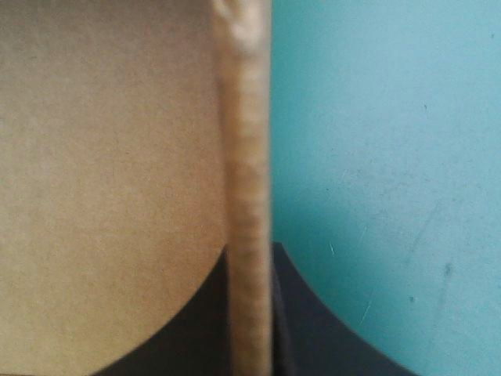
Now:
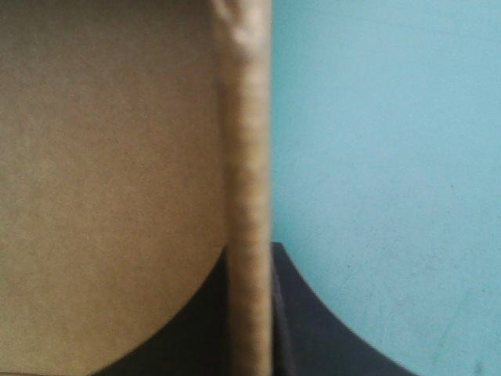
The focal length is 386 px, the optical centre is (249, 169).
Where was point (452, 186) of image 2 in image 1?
[425, 106]
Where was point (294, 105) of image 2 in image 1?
[277, 50]
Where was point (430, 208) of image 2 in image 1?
[405, 130]
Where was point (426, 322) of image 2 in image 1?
[399, 232]
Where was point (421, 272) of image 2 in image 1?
[395, 188]
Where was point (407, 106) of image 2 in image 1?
[383, 36]
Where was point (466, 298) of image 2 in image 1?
[437, 208]
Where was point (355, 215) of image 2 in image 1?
[334, 144]
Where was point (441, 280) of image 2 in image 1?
[414, 194]
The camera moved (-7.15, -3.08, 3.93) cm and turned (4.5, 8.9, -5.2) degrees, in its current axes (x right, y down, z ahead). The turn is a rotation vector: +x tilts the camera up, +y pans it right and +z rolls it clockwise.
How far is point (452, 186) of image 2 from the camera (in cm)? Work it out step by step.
Match in image 1: (425, 106)
Lens distortion: small
Without the rotation = (425, 106) rotated by (-4.5, -8.9, 5.2) degrees = (359, 152)
Parallax in x = 359 − 452 = -93 px
Pixels from centre = 359 − 249 = 110 px
Depth = (focal length × move right − pixels from centre × move ahead) / parallax = (386 × (-7.15) − 110 × 3.93) / (-93) = (-2759.9 − 432.3) / (-93) = -3192.2 / (-93) = 34.3 cm
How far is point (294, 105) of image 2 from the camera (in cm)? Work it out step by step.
Match in image 1: (277, 50)
Lens distortion: small
Without the rotation = (277, 50) rotated by (-4.5, -8.9, 5.2) degrees = (226, 83)
Parallax in x = 226 − 294 = -68 px
Pixels from centre = 226 − 249 = -23 px
Depth = (focal length × move right − pixels from centre × move ahead) / parallax = (386 × (-7.15) − (-23) × 3.93) / (-68) = (-2759.9 − (-90.39)) / (-68) = -2669.51 / (-68) = 39.3 cm
